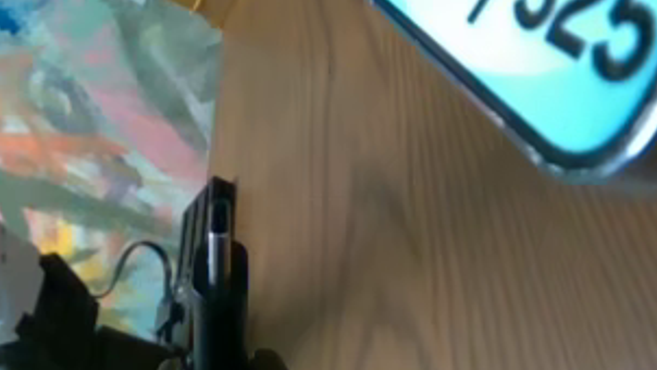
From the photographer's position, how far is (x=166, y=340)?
1.706ft

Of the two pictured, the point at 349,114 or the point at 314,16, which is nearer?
the point at 349,114

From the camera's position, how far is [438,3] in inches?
3.17

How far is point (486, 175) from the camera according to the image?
0.345 metres

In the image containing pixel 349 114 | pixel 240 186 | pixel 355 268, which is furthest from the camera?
pixel 240 186

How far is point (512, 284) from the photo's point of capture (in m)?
0.305

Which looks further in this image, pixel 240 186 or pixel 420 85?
pixel 240 186

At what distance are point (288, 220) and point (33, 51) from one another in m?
0.630

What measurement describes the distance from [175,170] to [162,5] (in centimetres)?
30.9

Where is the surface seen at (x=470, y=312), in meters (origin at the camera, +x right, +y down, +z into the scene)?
(0.058, 0.053, 0.317)

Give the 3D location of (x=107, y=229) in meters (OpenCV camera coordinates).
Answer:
(-0.397, 0.081, 1.231)

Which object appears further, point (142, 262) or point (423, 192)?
point (142, 262)

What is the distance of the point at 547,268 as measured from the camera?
0.961 feet

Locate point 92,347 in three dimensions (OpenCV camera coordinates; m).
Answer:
(-0.158, 0.109, 0.458)

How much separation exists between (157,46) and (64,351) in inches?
24.16

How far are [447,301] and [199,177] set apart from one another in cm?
85.5

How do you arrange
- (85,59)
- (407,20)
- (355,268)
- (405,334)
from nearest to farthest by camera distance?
(407,20) < (405,334) < (355,268) < (85,59)

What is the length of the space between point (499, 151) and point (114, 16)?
0.720 meters

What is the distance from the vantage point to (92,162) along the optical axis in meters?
1.112

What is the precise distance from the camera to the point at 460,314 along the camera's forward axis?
322 mm

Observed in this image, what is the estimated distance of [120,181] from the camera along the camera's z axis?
114.7cm

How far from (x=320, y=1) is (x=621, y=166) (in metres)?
0.609

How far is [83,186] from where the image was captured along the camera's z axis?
115.3 cm
